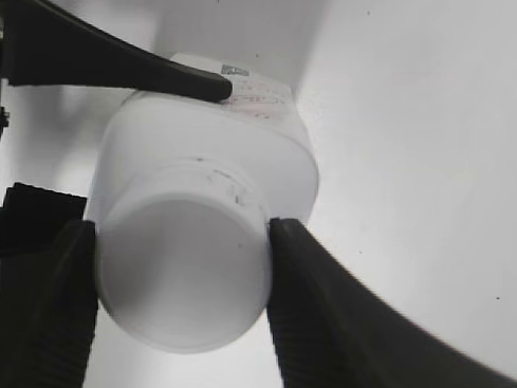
Width across the cap, please.
34 mm
